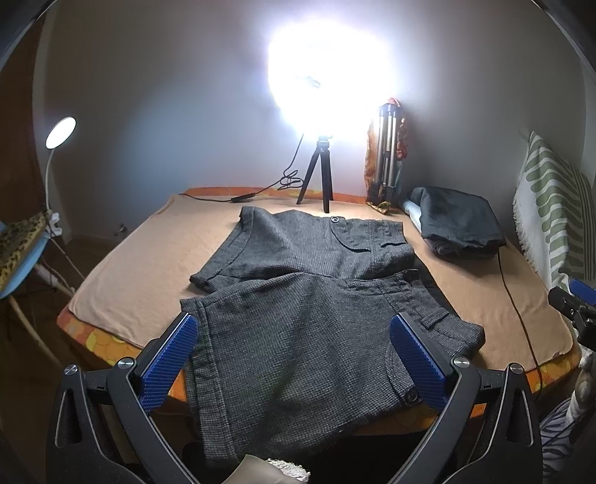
Looking from the camera, how much further away is point <147, 206> than point <309, 102>? Give it in centimeters. No need to be exact. Write numbers in words. Thirty-one centimetres.
I want to know how far point <182, 190> is from the camera. Give it in centimeters. No need to be exact. Write numbers in words. Seventy-five centimetres.
Estimate the depth separation of point <385, 169> relative to point <390, 259>. Give it in centimeters. No need to be exact. Write numbers in words. Twenty-one centimetres.
Say whether point <281, 322> is located less than 20 centimetres from the camera that shot this. No.
